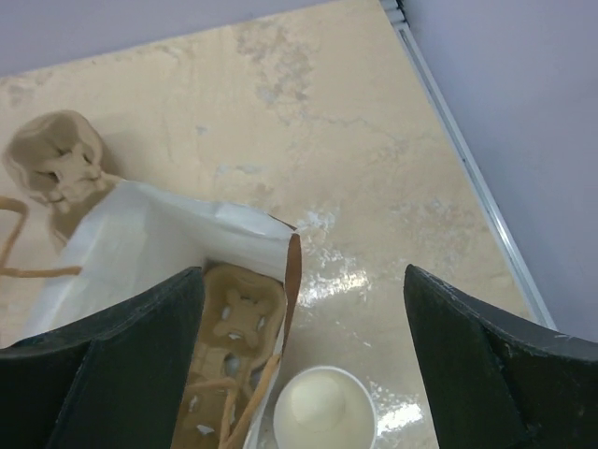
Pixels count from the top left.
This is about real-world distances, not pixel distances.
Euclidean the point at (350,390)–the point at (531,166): 36.0 cm
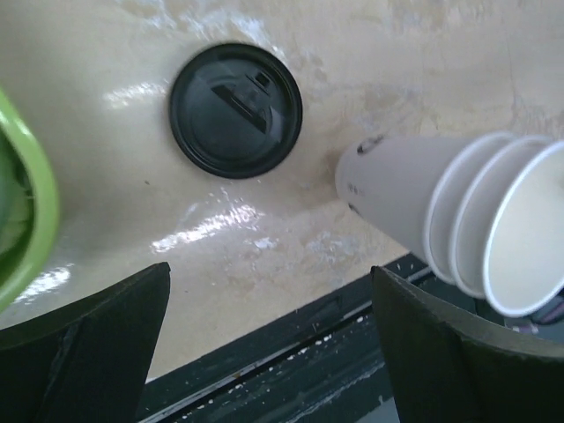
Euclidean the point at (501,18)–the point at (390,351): 41.7 cm
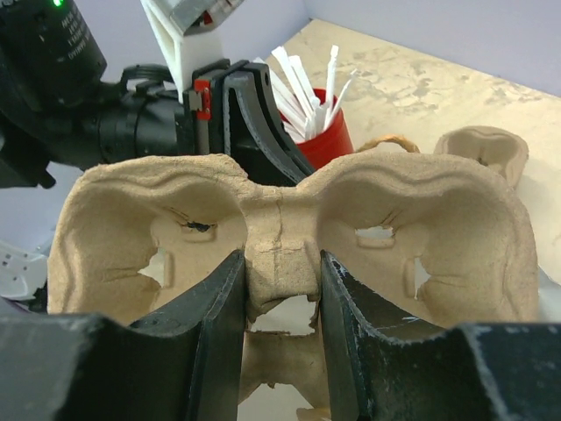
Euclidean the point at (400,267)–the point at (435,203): 3.6 cm
